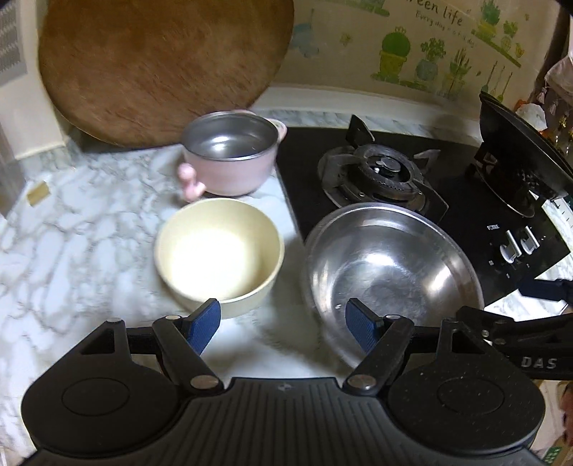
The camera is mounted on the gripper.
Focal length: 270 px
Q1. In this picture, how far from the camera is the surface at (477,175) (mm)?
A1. ~504 mm.

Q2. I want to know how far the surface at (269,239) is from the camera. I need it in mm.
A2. ~260 mm.

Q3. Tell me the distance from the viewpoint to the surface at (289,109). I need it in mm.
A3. ~549 mm.

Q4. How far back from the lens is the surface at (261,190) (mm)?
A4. ~371 mm.

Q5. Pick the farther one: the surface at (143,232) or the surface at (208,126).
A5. The surface at (208,126).

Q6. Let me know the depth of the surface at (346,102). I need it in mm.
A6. ~561 mm.

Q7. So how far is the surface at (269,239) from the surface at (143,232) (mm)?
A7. ~165 mm.

